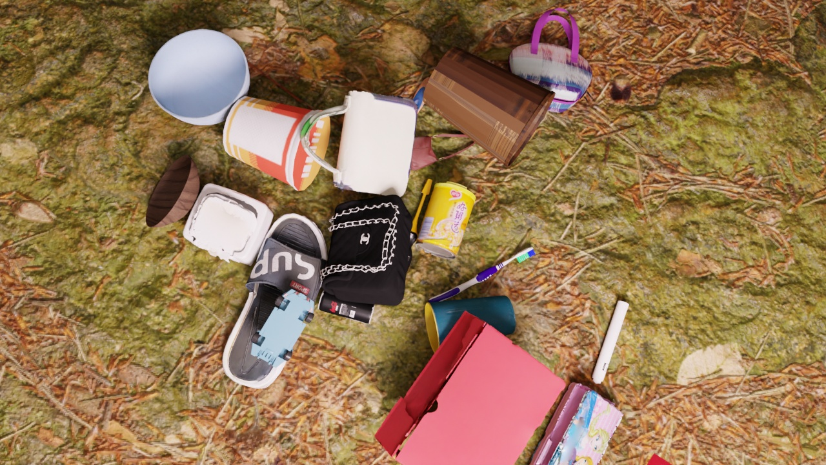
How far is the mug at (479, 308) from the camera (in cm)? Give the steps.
Opposite edges: (426, 329), (513, 308)
Real size ≈ 13.3 cm
Apparent size = √((513 − 426)² + (329 − 308)²) = 89 px
Focal length ≈ 590 px
Distance = focal length × real size / apparent size = 590 × 13.3 / 89 = 88.2 cm
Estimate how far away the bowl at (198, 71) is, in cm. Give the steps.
Opposite edges: (147, 78), (250, 78)
Real size ≈ 15.8 cm
Apparent size = 250 − 147 = 103 px
Distance = focal length × real size / apparent size = 590 × 15.8 / 103 = 90.5 cm
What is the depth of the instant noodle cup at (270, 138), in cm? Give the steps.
Opposite edges: (227, 116), (324, 157)
Real size ≈ 15.9 cm
Apparent size = √((324 − 227)² + (157 − 116)²) = 105 px
Distance = focal length × real size / apparent size = 590 × 15.9 / 105 = 89.3 cm
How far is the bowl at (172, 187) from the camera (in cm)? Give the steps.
Opposite edges: (189, 156), (149, 226)
Real size ≈ 12.1 cm
Apparent size = √((189 − 149)² + (226 − 156)²) = 81 px
Distance = focal length × real size / apparent size = 590 × 12.1 / 81 = 88.1 cm
